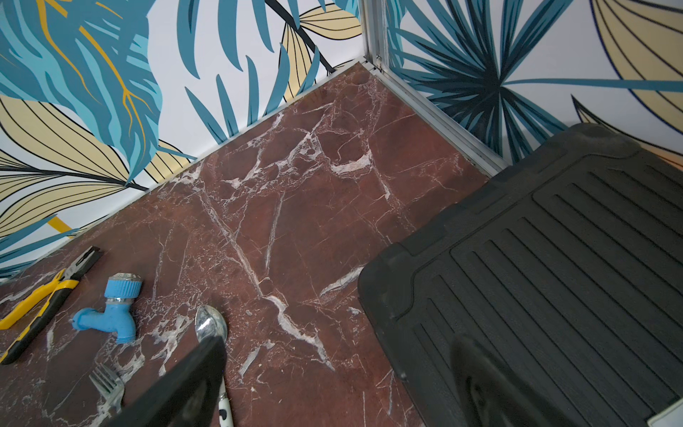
Question: How big is the depth gap between the spot at (226, 130) and the spot at (552, 18) (cm)? Tell me briefly.
Answer: It's 25.2 cm deeper.

Question: Tell me the distance between the camera and the spot at (410, 351). In cm, please. Tell me briefly.
Answer: It's roughly 17.9 cm from the lens.

Question: Please tell me whether the spot at (546, 83) or the spot at (524, 377) is farther from the camera. Tell me briefly.
Answer: That would be the spot at (546, 83).

Question: In terms of depth, which comes first from the camera: the spot at (577, 270) or the spot at (77, 117)? Tell me briefly.
Answer: The spot at (577, 270), I think.

Question: Any idea how far the spot at (226, 130) is from the spot at (577, 270) (cm)? Tell me briefly.
Answer: They're about 52.9 cm apart.

